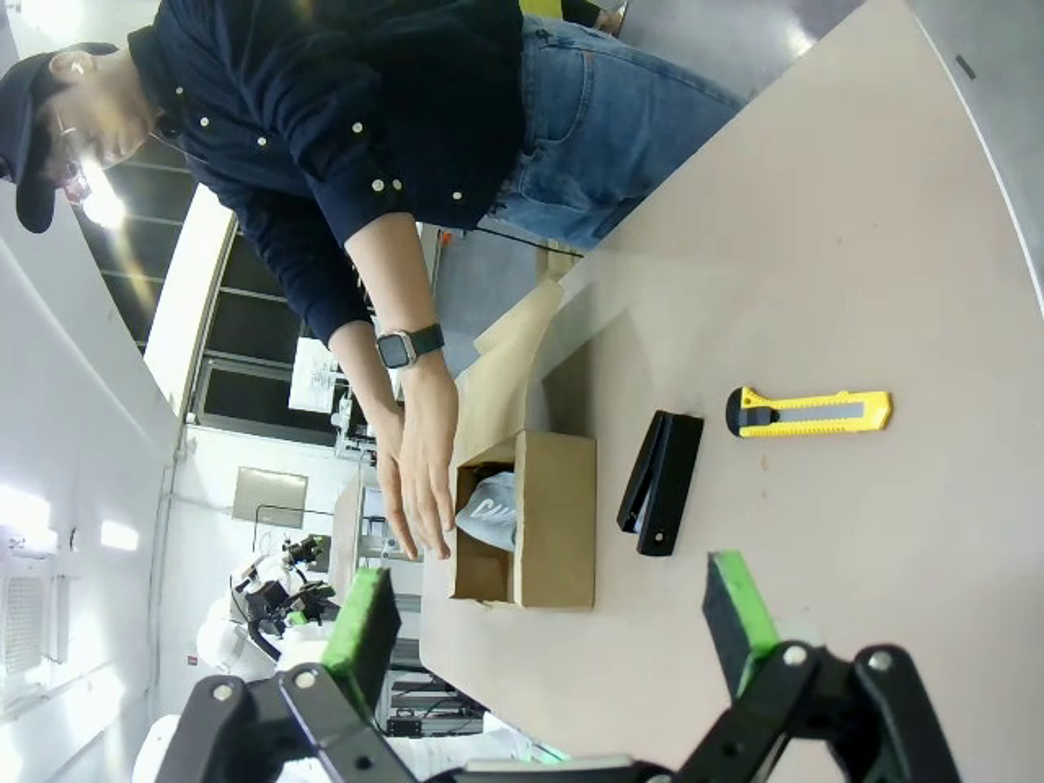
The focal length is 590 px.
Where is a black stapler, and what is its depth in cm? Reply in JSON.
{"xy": [658, 488], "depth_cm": 46.7}
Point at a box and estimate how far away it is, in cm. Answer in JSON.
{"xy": [548, 570], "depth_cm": 57.4}
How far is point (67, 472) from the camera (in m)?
2.722
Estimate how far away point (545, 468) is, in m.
0.603
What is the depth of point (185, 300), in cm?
563.1
